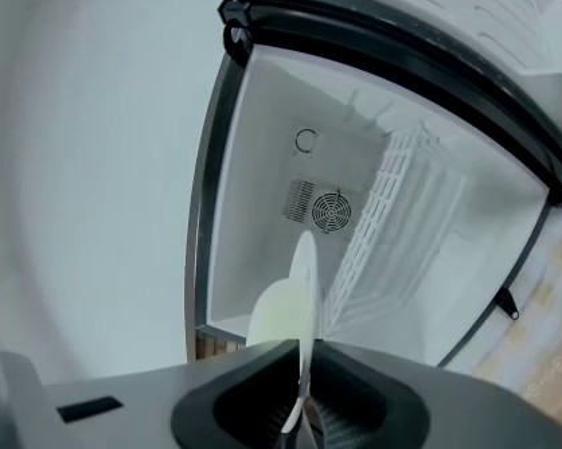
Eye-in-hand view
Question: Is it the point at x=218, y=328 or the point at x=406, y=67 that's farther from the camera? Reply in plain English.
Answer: I'd go with the point at x=218, y=328.

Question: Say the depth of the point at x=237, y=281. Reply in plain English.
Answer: Around 36.8 cm.

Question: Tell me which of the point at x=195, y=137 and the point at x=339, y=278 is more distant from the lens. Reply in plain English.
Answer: Probably the point at x=195, y=137.

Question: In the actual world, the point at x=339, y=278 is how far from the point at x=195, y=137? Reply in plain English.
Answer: That's roughly 48.8 cm.

